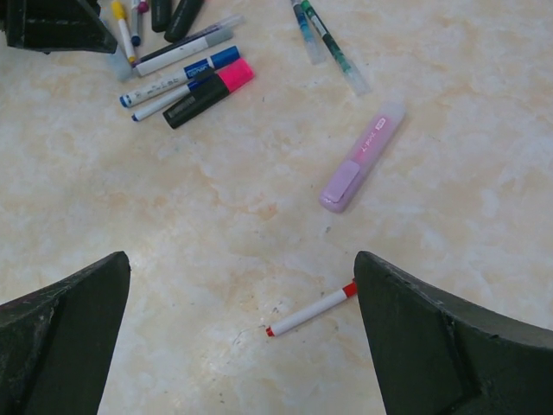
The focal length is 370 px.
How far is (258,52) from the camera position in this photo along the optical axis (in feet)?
1.371

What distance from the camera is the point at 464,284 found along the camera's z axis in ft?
0.993

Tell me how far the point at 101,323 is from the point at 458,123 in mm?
343

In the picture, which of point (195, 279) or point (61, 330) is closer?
point (61, 330)

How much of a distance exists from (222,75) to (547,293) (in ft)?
1.140

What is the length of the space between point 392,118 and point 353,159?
0.057m

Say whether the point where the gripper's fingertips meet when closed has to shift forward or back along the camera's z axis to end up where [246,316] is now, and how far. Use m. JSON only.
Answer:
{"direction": "forward", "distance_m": 0.171}

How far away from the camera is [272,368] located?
301 mm

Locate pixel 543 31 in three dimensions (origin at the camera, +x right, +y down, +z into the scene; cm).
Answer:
(25.3, -16.8, 37.1)

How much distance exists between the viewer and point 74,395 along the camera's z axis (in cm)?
9.8

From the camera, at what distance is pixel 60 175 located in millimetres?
403

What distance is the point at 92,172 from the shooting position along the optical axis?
0.397 meters

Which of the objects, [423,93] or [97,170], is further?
[97,170]

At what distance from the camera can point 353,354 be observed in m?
0.296

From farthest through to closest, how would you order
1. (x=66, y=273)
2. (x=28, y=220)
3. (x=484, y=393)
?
(x=28, y=220) → (x=66, y=273) → (x=484, y=393)

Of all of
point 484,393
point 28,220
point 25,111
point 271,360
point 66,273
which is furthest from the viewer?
point 25,111

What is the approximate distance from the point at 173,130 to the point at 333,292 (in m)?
0.238

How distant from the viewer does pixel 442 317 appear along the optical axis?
8.8cm

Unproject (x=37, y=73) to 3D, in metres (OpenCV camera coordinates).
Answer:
(-0.313, -0.175, 0.466)

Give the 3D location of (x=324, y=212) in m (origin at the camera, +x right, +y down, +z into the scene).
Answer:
(0.042, 0.004, 0.341)

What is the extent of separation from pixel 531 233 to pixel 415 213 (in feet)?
0.289

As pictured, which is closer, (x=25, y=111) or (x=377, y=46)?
(x=377, y=46)

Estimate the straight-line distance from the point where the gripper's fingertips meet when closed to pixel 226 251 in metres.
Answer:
0.197

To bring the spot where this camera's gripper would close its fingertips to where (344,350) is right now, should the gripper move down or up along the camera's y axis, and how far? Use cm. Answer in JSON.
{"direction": "down", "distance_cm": 9.2}

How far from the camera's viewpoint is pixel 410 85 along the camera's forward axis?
373mm

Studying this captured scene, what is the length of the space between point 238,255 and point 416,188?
16.9 cm

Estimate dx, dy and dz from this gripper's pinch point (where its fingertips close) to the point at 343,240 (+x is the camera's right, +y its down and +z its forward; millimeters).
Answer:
(71, 7, 181)
